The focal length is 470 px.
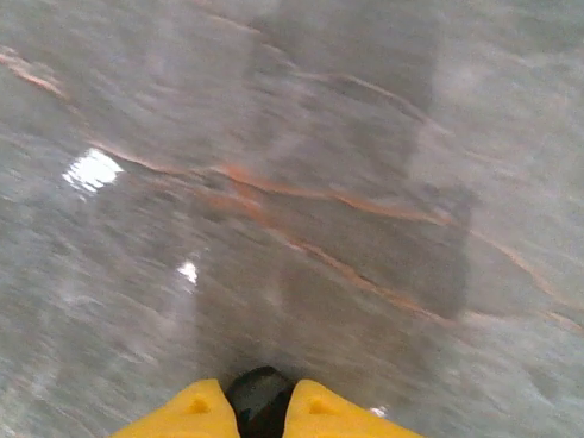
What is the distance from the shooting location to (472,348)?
0.287 ft

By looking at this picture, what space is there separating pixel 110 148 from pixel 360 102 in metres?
0.044

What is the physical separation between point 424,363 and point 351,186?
0.123 ft

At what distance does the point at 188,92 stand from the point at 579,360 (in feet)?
0.277

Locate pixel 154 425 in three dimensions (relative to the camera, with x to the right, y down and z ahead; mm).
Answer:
(-22, 33, 72)

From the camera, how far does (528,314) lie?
0.084 meters

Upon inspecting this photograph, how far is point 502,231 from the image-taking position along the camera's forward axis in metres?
0.080

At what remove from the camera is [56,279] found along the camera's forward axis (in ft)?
0.298

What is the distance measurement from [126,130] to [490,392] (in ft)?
0.274

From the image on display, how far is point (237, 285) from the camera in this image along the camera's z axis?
8.8 cm

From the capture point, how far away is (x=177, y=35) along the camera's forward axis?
7.5 centimetres

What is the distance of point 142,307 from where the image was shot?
9.1 centimetres

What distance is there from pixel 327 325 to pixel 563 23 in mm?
61

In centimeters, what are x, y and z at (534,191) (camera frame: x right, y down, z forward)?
(3.9, -0.5, 7.8)

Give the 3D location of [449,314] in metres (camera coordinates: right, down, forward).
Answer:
(0.029, 0.018, 0.086)

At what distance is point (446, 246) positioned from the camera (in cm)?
8.2

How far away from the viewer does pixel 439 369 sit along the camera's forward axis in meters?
0.089

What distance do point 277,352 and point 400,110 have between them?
51mm
